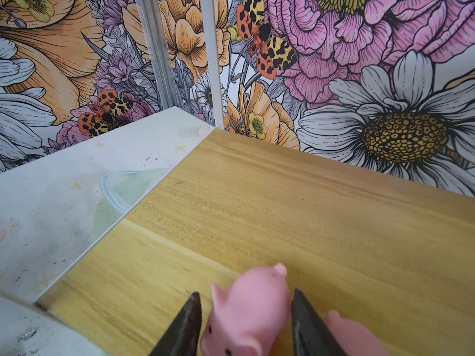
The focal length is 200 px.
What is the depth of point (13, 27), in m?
0.383
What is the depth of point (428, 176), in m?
0.305
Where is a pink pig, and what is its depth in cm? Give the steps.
Location: (250, 313)
Edge pixels: (212, 309), (290, 309)
Apparent span = 290 - 212 = 78 px
True span: about 3.3 cm
Depth = focal length * true span / apparent span = 200 * 3.3 / 78 = 8.5 cm
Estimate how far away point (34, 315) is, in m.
0.246
